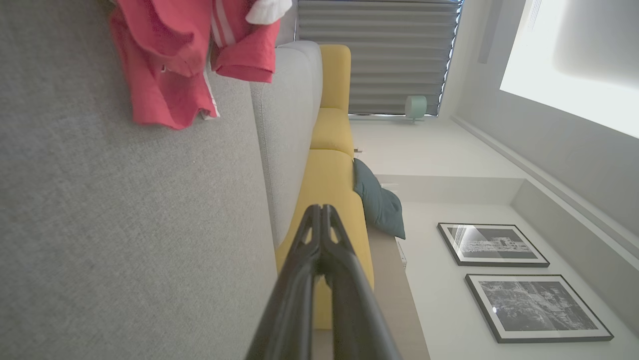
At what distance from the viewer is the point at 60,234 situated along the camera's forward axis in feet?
0.368

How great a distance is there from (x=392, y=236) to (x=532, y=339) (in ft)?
2.728

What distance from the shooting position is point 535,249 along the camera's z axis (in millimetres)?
1693

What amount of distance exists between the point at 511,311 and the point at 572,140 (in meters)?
1.612

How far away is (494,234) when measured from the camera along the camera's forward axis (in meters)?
1.830

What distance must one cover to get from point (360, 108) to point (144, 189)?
386.6cm

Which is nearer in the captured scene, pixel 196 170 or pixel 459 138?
pixel 196 170

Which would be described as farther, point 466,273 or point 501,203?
point 501,203

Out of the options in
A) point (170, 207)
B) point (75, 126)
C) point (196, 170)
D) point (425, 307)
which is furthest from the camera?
point (425, 307)

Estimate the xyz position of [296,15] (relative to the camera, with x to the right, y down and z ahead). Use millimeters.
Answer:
(-284, -2199, 3029)

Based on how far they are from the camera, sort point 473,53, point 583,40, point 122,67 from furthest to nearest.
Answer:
1. point 473,53
2. point 583,40
3. point 122,67

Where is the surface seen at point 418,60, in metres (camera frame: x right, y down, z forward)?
(1.381, -1.812, 3.360)

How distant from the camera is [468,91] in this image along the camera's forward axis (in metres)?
3.389

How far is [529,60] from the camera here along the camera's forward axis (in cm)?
232.3

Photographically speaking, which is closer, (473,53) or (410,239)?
(410,239)

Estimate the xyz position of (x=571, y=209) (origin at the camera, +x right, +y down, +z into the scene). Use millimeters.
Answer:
(1816, 139, 1674)

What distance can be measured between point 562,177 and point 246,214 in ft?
8.874

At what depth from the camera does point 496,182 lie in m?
2.098

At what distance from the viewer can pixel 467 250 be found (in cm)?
168.6

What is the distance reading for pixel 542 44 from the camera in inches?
85.54

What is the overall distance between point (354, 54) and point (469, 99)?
172.4 cm

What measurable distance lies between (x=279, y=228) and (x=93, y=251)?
2.186ft

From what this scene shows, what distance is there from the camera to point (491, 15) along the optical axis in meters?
2.899
